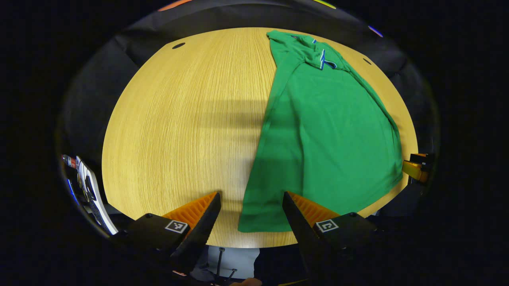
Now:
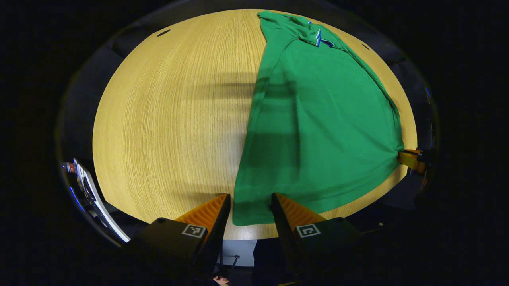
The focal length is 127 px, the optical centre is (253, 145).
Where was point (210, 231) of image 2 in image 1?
on the gripper
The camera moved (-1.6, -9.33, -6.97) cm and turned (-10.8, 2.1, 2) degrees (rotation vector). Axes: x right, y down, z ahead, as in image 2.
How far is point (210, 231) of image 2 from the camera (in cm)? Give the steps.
Match in image 1: it moves with the camera, so can't triangulate
Depth by eye ≈ 6.8 cm
